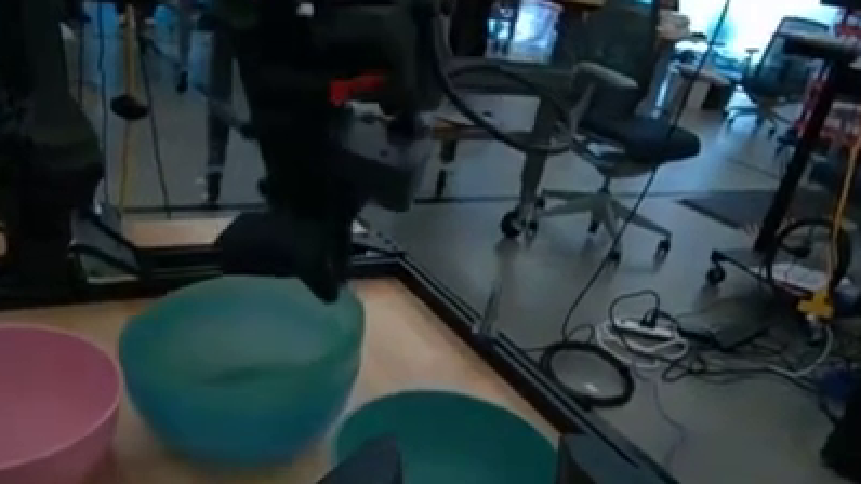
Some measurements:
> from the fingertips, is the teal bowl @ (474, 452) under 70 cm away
yes
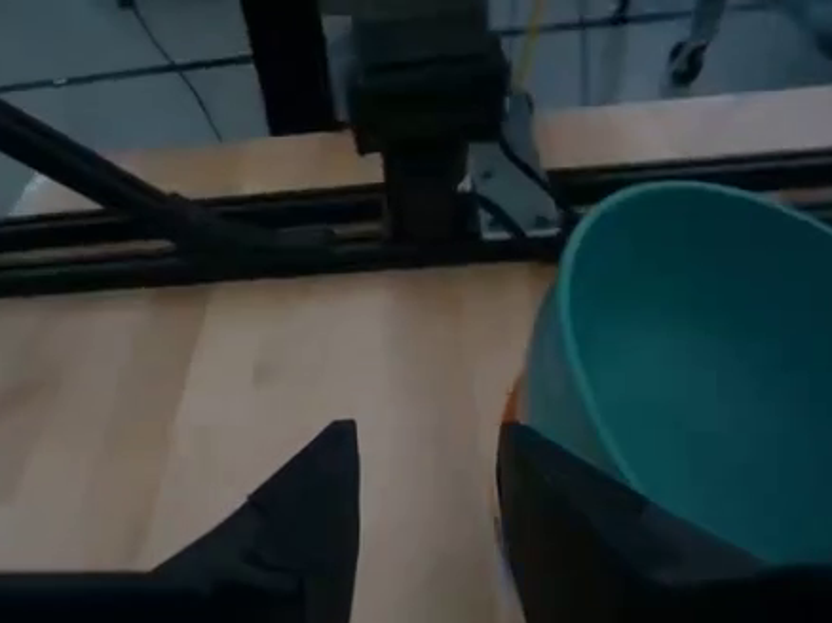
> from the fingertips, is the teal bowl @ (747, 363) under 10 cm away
no
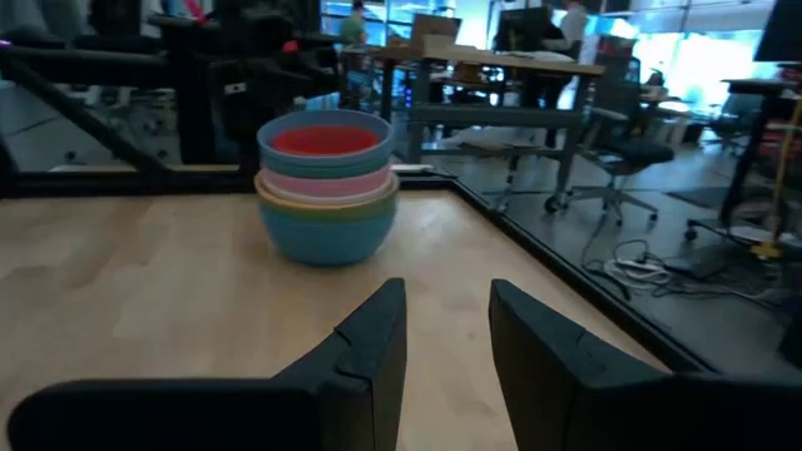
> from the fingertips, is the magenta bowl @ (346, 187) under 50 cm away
yes
